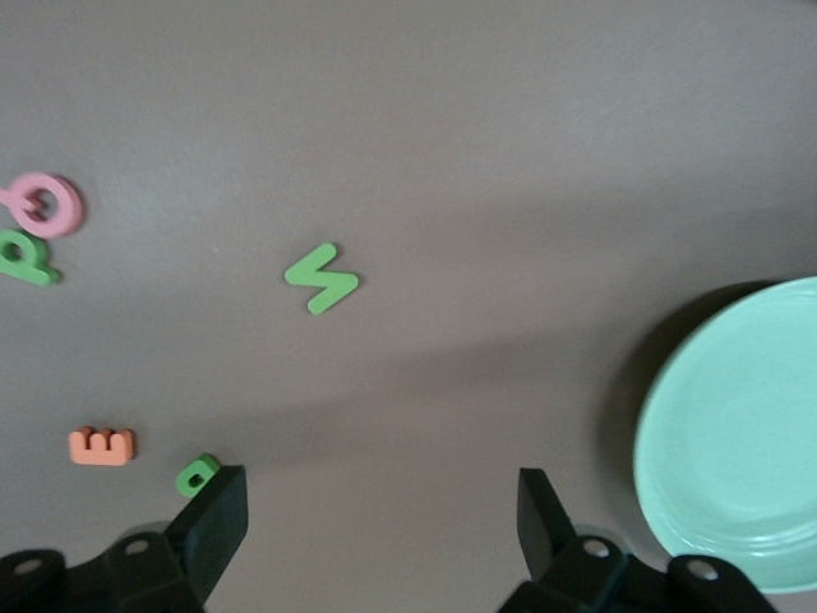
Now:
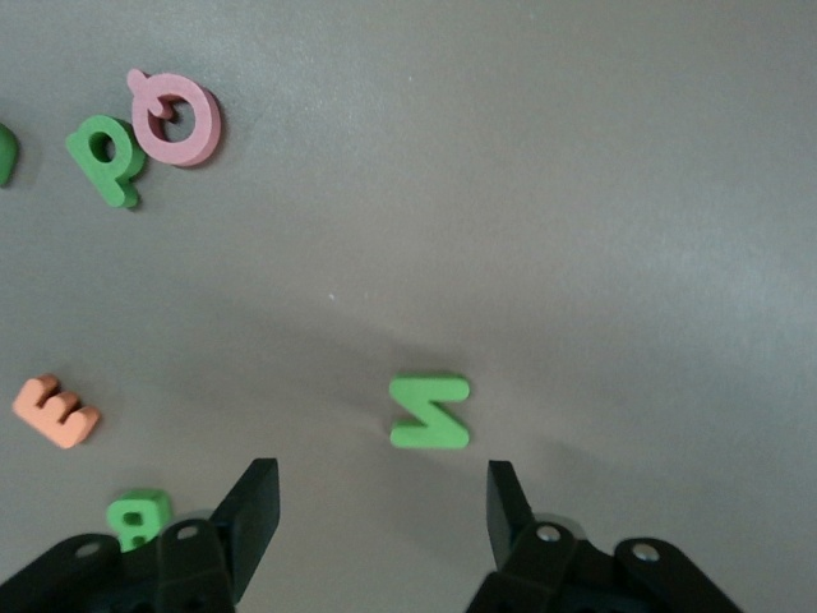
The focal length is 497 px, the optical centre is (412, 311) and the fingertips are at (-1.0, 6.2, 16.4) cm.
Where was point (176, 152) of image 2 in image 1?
[58, 225]
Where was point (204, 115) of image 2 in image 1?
[60, 190]
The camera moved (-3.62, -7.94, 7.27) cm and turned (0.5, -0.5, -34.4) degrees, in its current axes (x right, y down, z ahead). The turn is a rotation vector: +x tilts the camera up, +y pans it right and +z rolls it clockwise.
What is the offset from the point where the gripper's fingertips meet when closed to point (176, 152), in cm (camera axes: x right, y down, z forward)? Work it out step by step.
In image 1: (58, 225)
Lens distortion: small
Without the rotation = (58, 225) rotated by (-0.5, 0.5, 34.4) degrees = (173, 48)
Disparity in y = 48 - 152 = -104 px
Pixels from centre = 48 - 311 = -263 px
Depth = (focal length × move down - pixels from centre × move ahead) / disparity = (497 × (-7.94) - (-263) × 7.27) / (-104) = (-3946.18 - (-1912.01)) / (-104) = -2034.17 / (-104) = 19.6 cm
Right of the camera ≈ -9.4 cm
Down from the camera ≈ -6.4 cm
Offset = (right, down, depth) - fingertips = (-9.4, -6.4, 19.6) - (-1.0, 6.2, 16.4) = (-8.4, -12.6, 3.2) cm
Between the fingers? no
